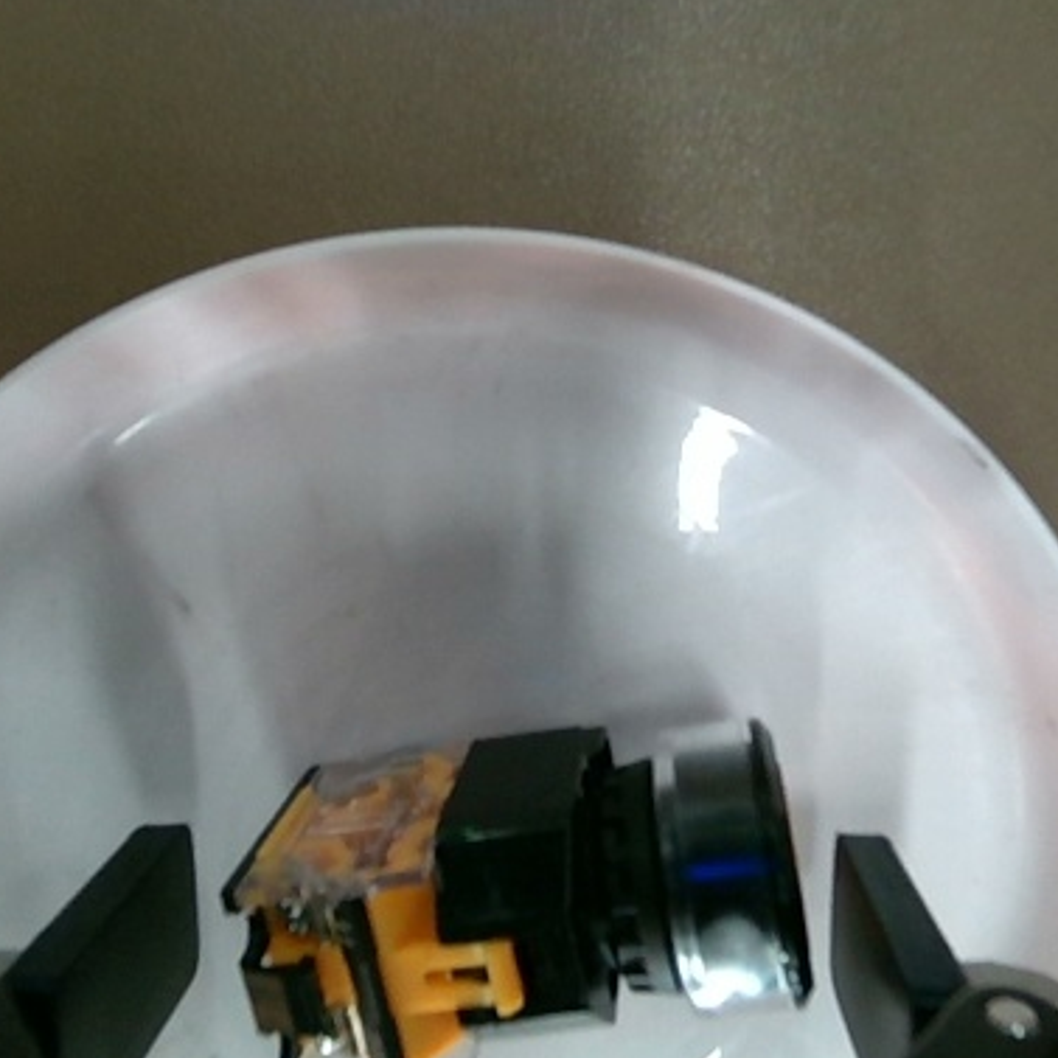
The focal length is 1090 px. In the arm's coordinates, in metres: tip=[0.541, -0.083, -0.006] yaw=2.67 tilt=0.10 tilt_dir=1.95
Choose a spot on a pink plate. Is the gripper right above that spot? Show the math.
Pink plate: pixel (397, 349)
Going straight down, the gripper lands at: (524, 860)
Offset right in the picture ~ -0.015 m
Offset up in the picture ~ 0.078 m
Picture right, in the arm's axes = (cos(yaw), sin(yaw)) = (cos(2.67), sin(2.67)) = (-0.891, 0.454)
Picture up, in the arm's axes = (-sin(yaw), cos(yaw)) = (-0.454, -0.891)
Move = offset right * picture right + offset up * picture up = -0.015 * (-0.891, 0.454) + 0.078 * (-0.454, -0.891) = (-0.022, -0.076) m
Goal = tip + move = (0.541, -0.083) + (-0.022, -0.076) = (0.519, -0.159) m
Distance to move = sqrt((-0.022)**2 + (-0.076)**2) = 0.079 m
Lined up (within 0.02 m)? 0.079 >= 0.02, so no
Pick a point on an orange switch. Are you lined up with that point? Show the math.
Orange switch: pixel (506, 896)
Going straight down, the gripper lands at: (524, 860)
Offset right in the picture ~ -0.002 m
Offset up in the picture ~ 0.018 m (as if seen from straight overhead; perspective puts the point's pixel below the landing spot)
Picture right, in the arm's axes = (cos(yaw), sin(yaw)) = (cos(2.67), sin(2.67)) = (-0.891, 0.454)
Picture up, in the arm's axes = (-sin(yaw), cos(yaw)) = (-0.454, -0.891)
Move = offset right * picture right + offset up * picture up = -0.002 * (-0.891, 0.454) + 0.018 * (-0.454, -0.891) = (-0.006, -0.017) m
Goal = tip + move = (0.541, -0.083) + (-0.006, -0.017) = (0.535, -0.100) m
Distance to move = sqrt((-0.006)**2 + (-0.017)**2) = 0.018 m
Lined up (within 0.02 m)? 0.018 < 0.02, so yes
